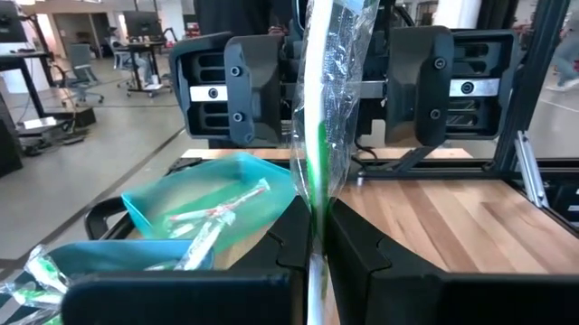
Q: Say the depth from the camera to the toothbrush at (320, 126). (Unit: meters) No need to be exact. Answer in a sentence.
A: The toothbrush at (320, 126) has a depth from the camera of 0.1 metres.
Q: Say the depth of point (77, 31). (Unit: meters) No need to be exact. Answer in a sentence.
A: Point (77, 31) has a depth from the camera of 4.7 metres.
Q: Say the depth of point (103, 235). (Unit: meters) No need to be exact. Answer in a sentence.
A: Point (103, 235) has a depth from the camera of 0.5 metres.
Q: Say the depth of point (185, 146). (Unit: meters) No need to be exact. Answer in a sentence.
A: Point (185, 146) has a depth from the camera of 3.3 metres.
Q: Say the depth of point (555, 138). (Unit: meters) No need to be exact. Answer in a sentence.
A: Point (555, 138) has a depth from the camera of 2.8 metres.
